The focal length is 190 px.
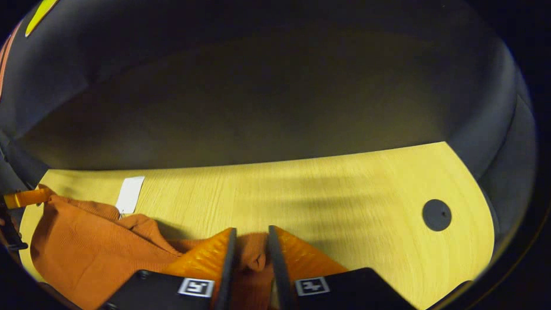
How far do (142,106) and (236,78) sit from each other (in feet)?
0.345

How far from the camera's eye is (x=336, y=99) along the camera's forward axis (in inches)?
6.72

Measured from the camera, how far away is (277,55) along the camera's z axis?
127 millimetres

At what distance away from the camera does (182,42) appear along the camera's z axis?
10.4 cm

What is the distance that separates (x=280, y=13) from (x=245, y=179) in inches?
8.64

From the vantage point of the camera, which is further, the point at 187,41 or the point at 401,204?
the point at 401,204

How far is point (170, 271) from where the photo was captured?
75 millimetres

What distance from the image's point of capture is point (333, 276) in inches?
2.89

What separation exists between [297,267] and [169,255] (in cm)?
14.2

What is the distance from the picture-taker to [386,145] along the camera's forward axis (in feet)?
0.825

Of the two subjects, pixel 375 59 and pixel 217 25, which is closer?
pixel 217 25

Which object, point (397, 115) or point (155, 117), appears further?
point (397, 115)

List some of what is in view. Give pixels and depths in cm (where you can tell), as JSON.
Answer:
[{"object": "tag", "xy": [130, 194], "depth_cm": 23.9}, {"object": "garment", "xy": [93, 251]}, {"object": "table", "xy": [346, 210], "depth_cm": 20.0}]

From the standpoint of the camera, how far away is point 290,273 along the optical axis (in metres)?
0.086

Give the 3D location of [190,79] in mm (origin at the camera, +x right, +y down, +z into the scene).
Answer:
(-70, -73, 136)

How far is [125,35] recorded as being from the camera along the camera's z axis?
82mm

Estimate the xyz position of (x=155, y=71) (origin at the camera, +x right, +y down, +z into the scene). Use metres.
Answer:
(-0.099, -0.081, 0.121)

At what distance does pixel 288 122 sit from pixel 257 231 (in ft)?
0.451
